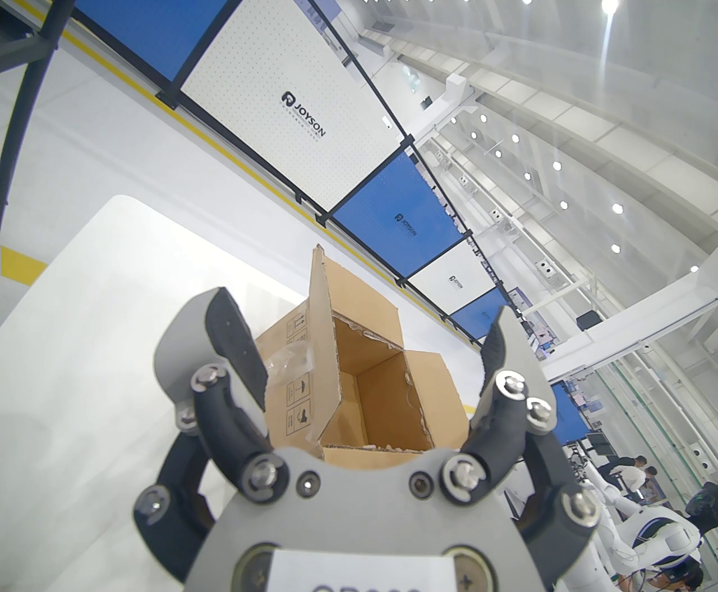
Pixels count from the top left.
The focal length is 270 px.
Check: the spot at pixel (620, 346) nearer than 8.3 m to camera? Return a boolean.
Answer: True
What depth would a depth sensor at the camera report for the box at (360, 380) (m)? Round it.
Answer: ~0.7 m.
which one closer to camera, the spot at pixel (455, 256) or the spot at pixel (377, 134)?
Answer: The spot at pixel (377, 134).
Using depth, how far is the spot at pixel (162, 425) from the spot at pixel (620, 346) (m)? Round it.
Answer: ~6.7 m.
how far away is the spot at pixel (162, 425) from the camera in this shot
Use m. Round it.
Answer: ~0.3 m.
Depth estimate for the spot at pixel (514, 82), please. Use m. Round it.
Answer: ~5.1 m.
